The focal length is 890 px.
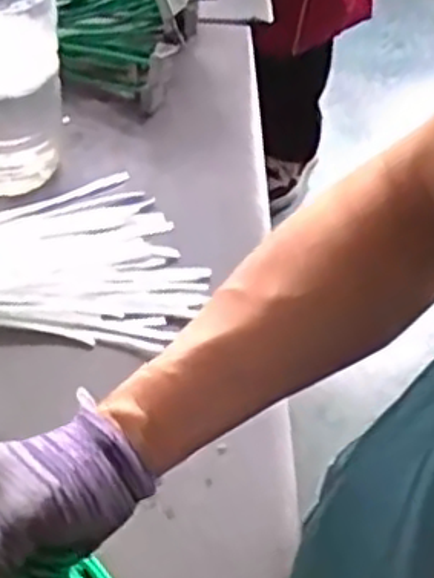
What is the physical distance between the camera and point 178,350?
463 mm

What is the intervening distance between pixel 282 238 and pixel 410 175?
0.233 ft

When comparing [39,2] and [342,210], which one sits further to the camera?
[39,2]

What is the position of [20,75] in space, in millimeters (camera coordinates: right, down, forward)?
(-146, -159, 655)

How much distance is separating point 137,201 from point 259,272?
310 millimetres

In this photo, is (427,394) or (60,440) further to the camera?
(60,440)

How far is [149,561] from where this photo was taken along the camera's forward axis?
57.3cm

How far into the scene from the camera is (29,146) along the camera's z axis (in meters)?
0.711

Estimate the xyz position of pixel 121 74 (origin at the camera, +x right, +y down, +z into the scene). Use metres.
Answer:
(-0.091, -0.206, 0.851)

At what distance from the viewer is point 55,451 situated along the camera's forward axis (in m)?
0.441

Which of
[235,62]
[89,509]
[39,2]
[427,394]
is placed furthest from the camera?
[235,62]

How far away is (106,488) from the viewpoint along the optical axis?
0.437 meters

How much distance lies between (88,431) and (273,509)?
0.683 feet

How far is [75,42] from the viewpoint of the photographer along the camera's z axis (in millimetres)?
849

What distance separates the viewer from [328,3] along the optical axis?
1393mm

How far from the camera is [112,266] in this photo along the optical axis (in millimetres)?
703

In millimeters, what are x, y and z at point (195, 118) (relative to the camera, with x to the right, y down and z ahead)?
(-20, -155, 816)

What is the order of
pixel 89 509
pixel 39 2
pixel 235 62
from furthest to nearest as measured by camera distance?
pixel 235 62
pixel 39 2
pixel 89 509

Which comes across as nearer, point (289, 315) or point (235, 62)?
point (289, 315)

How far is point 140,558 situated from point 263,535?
84 millimetres

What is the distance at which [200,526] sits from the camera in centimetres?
59.4

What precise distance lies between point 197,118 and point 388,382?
12.19 inches

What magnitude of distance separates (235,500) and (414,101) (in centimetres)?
169.9
